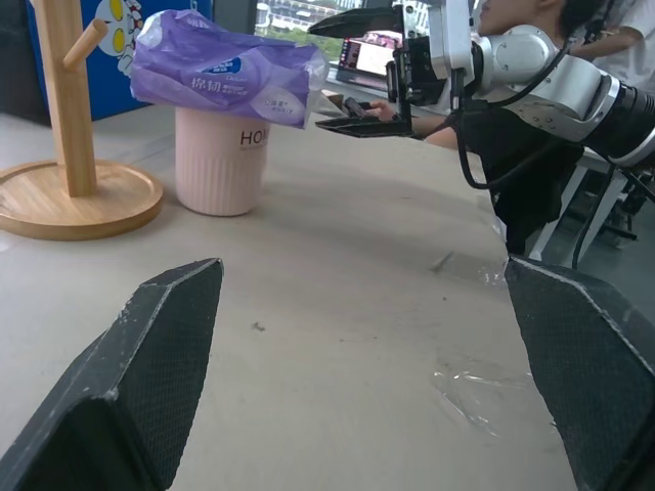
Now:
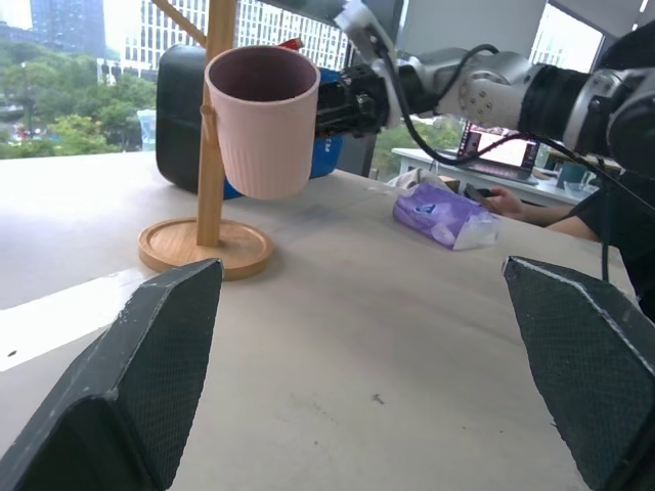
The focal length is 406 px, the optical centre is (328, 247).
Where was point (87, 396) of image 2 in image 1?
on the gripper
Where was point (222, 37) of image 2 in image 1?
out of view
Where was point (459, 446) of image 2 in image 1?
[337, 359]
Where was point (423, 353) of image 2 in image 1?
[303, 275]
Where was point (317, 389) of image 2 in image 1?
hidden
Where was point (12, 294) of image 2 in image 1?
out of view
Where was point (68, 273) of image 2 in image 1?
out of view
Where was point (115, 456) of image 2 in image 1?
on the gripper
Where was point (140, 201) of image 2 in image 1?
out of view
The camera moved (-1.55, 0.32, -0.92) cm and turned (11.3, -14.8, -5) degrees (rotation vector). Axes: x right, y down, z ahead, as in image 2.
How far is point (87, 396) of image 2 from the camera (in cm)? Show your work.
Same point in image 1: it moves with the camera, so can't triangulate
Depth by eye ≈ 5.5 cm
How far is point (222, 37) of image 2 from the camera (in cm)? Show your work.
Same point in image 1: out of view, so can't triangulate
Depth by eye ≈ 29.8 cm
